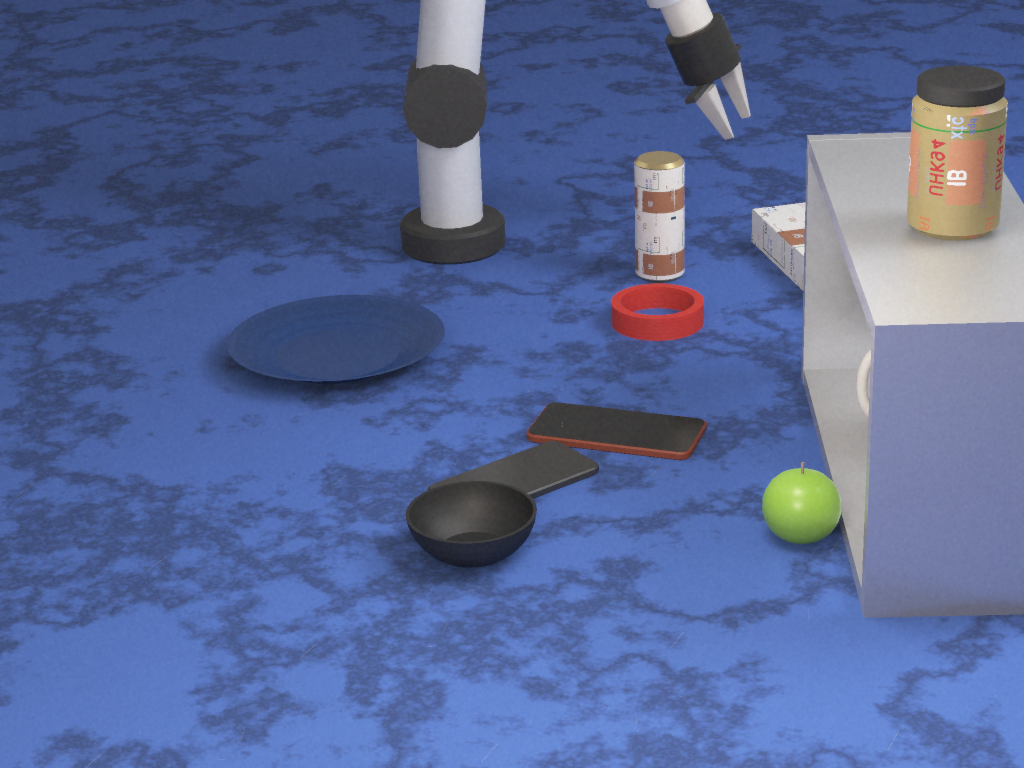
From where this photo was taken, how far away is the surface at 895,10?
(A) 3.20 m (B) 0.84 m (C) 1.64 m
(A)
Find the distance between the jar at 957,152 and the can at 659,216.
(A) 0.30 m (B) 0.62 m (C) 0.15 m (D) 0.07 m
(B)
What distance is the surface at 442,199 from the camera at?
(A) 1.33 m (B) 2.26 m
(B)
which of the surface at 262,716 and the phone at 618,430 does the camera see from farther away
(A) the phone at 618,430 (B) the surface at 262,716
(A)
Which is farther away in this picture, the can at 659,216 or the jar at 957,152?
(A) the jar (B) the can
(B)
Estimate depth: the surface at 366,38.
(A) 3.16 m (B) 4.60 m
(A)
